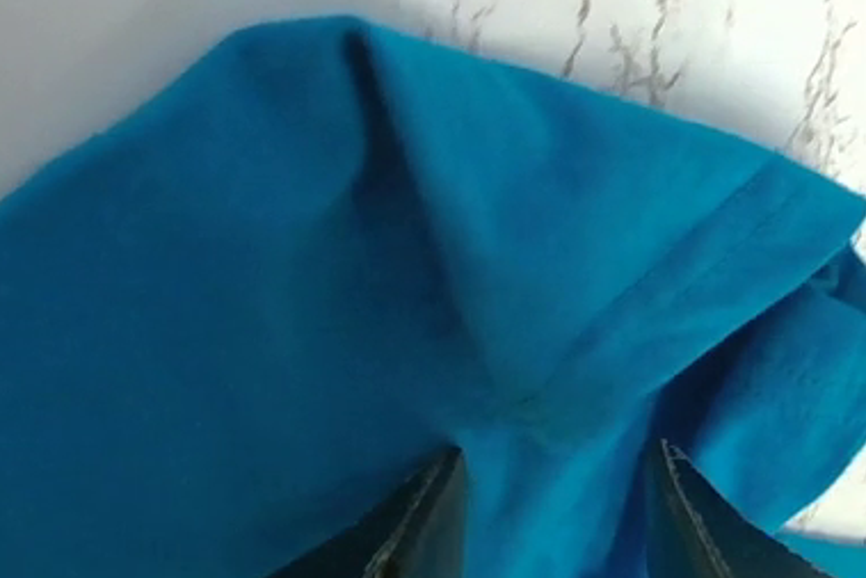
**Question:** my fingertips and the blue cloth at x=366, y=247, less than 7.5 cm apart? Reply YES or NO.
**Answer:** YES

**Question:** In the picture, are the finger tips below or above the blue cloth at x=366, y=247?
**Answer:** below

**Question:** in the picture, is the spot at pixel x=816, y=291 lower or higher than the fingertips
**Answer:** higher

